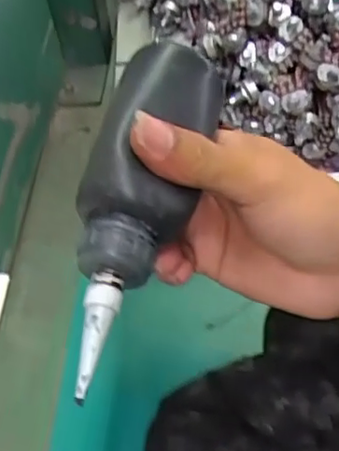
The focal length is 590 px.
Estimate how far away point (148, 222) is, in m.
0.218
